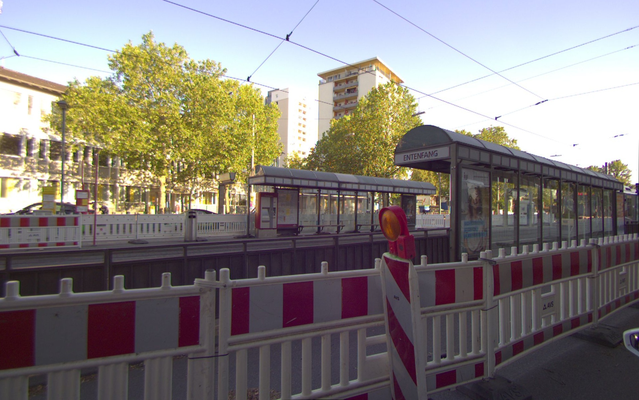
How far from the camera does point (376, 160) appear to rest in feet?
140

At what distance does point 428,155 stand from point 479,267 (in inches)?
102

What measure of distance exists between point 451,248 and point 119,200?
40.7 metres

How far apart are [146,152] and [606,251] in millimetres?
36180

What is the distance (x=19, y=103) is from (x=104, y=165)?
340 inches

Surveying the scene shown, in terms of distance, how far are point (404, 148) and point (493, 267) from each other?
330 cm

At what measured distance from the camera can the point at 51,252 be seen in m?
2.95

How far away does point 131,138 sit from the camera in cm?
2721

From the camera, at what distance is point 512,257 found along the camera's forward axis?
814cm

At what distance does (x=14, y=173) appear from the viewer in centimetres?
2953

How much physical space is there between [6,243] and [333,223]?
12.4 meters

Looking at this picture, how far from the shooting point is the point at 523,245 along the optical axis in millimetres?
3167

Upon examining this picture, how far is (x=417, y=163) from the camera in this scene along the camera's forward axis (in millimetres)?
8441

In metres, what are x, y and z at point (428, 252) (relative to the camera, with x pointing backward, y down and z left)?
(-6.16, 0.90, -1.99)

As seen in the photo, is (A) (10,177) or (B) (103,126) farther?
(A) (10,177)

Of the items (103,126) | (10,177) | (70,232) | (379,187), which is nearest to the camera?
(70,232)

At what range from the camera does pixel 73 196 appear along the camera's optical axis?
51.4ft

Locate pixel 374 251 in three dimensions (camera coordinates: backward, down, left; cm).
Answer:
(-542, 78, -88)

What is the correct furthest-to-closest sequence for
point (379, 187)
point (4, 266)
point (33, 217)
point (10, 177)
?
1. point (10, 177)
2. point (379, 187)
3. point (33, 217)
4. point (4, 266)

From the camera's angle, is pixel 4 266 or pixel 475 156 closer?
pixel 475 156

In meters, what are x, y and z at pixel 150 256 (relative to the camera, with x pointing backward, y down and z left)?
(-9.42, 1.49, 4.93)

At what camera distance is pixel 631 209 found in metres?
17.5

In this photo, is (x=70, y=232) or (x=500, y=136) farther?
(x=500, y=136)
